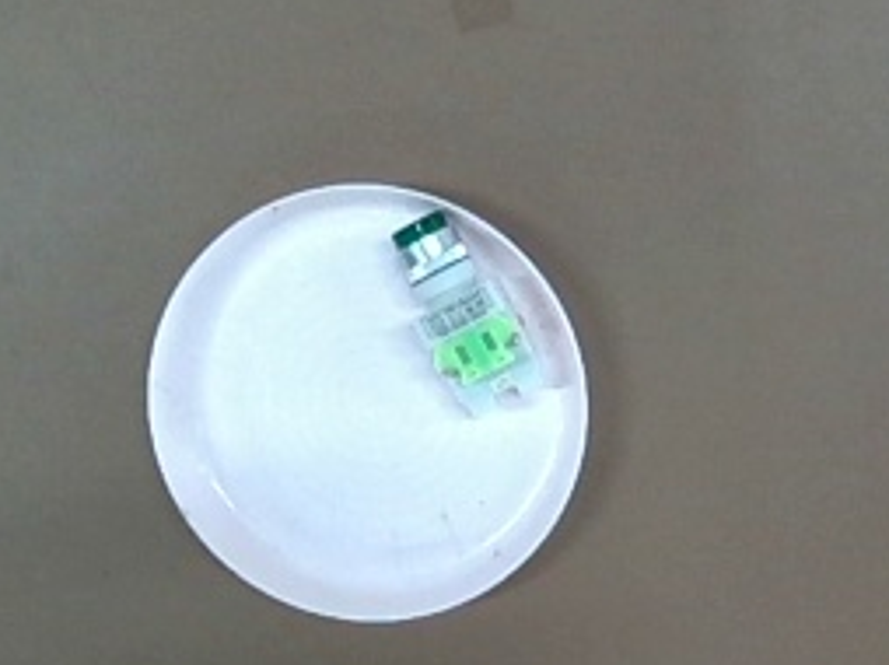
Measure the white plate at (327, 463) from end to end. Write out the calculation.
Actual size ≈ 18.5 cm
Edge pixels: (148, 404), (586, 404)
Size in pixels = 586 − 148 = 438 px
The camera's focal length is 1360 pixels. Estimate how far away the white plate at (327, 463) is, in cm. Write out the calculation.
Distance from the camera = focal length × actual size ÷ size in pixels = 1360 × 18.5 ÷ 438 = 57.4 cm
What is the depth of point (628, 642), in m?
0.593
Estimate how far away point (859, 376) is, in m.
0.571
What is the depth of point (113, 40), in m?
0.563
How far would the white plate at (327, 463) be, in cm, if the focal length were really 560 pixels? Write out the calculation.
Distance from the camera = focal length × actual size ÷ size in pixels = 560 × 18.5 ÷ 438 = 23.7 cm
